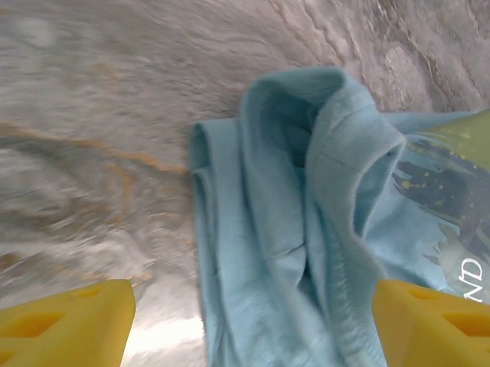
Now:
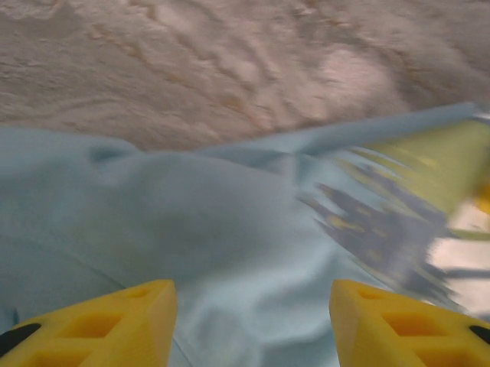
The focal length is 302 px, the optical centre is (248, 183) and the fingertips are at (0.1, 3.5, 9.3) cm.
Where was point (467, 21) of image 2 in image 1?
[473, 48]
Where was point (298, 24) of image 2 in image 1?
[375, 19]
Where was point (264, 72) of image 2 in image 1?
[352, 49]
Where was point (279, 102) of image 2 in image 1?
[358, 75]
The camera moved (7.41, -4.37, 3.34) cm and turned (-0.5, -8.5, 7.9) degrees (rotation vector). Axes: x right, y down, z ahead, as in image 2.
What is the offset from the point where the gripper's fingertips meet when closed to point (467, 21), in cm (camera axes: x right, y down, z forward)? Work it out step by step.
Match in image 1: (473, 48)
Lens distortion: small
Corrected for the turn = (473, 48) rotated by (0.5, 8.5, -7.9) degrees = (528, -10)
Parallax in x = 528 − 467 = 61 px
Pixels from centre = 528 − 248 = 280 px
Depth = (focal length × move right − pixels from centre × move ahead) ÷ parallax = (302 × 7.41 − 280 × 3.34) ÷ 61 = (2237.82 − 935.2) ÷ 61 = 1302.62 ÷ 61 = 21.4 cm
Right of the camera ≈ 15.8 cm
Down from the camera ≈ -11.8 cm
Offset = (right, down, depth) − fingertips = (15.8, -11.8, 21.4) − (0.1, 3.5, 9.3) = (15.7, -15.3, 12.1) cm
Between the fingers? no
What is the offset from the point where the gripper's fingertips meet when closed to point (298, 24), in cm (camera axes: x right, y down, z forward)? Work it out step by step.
Match in image 1: (375, 19)
Lens distortion: small
Corrected for the turn = (375, 19) rotated by (0.5, 8.5, -7.9) degrees = (406, -17)
Parallax in x = 406 − 298 = 108 px
Pixels from centre = 406 − 248 = 158 px
Depth = (focal length × move right − pixels from centre × move ahead) ÷ parallax = (302 × 7.41 − 158 × 3.34) ÷ 108 = (2237.82 − 527.72) ÷ 108 = 1710.1 ÷ 108 = 15.8 cm
Right of the camera ≈ 2.6 cm
Down from the camera ≈ -8.5 cm
Offset = (right, down, depth) − fingertips = (2.6, -8.5, 15.8) − (0.1, 3.5, 9.3) = (2.5, -12.0, 6.5) cm
Between the fingers? no
